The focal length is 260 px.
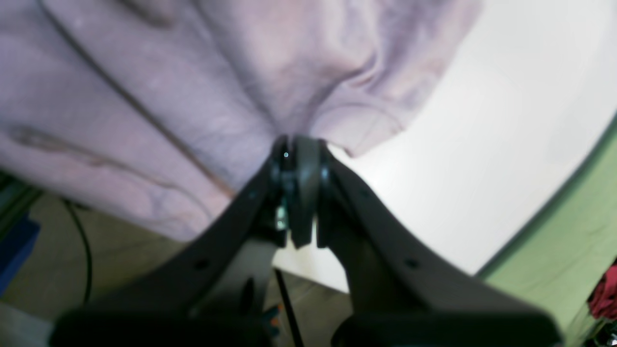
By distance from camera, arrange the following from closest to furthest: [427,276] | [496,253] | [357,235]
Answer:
[427,276] → [357,235] → [496,253]

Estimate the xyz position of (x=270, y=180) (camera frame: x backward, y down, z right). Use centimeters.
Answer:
(-9.1, 0.2, -1.3)

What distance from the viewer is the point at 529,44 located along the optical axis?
18.9cm

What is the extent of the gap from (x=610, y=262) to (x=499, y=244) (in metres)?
0.33

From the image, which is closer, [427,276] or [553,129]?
[427,276]

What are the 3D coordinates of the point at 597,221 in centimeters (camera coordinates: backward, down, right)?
(-34.4, 6.3, 38.4)

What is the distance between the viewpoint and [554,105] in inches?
8.82

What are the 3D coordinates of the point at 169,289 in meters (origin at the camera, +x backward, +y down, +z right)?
(-0.051, 0.022, -0.027)

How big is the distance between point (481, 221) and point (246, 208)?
270mm

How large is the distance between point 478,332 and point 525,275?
16.50 inches

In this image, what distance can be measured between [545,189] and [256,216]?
0.33 meters

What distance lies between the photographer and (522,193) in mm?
265

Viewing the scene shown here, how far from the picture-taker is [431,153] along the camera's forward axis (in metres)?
0.20

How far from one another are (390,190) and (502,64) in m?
0.12

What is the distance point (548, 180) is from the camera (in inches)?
10.55

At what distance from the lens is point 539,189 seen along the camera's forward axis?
0.889 feet

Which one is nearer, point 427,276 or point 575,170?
point 427,276

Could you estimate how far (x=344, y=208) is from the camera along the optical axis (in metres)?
0.08

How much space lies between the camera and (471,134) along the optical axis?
0.685ft

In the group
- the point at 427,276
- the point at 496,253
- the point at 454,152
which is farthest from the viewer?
the point at 496,253

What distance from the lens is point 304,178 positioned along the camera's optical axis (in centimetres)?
9.2

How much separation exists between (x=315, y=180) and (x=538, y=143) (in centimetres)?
25.6

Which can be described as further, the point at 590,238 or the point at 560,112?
the point at 590,238
